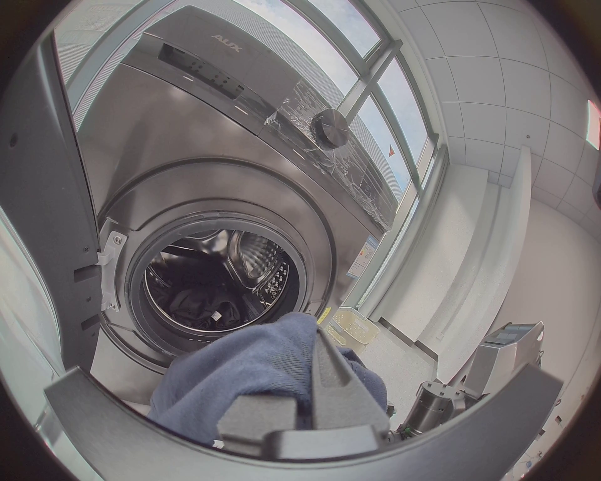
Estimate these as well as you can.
Camera distance of point <213, 153>? -> Roughly 162 mm.
Where in the image do you see the drum, and how far from the camera (in mm)? -> <213, 281>, 468 mm
